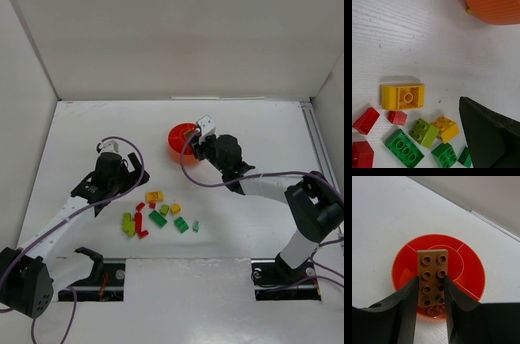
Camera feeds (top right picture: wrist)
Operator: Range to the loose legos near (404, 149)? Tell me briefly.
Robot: The depth of the loose legos near (404, 149) is 276 millimeters.
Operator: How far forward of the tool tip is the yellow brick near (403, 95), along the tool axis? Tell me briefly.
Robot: The axial distance from the jaws to the yellow brick near (403, 95) is 58 millimeters.
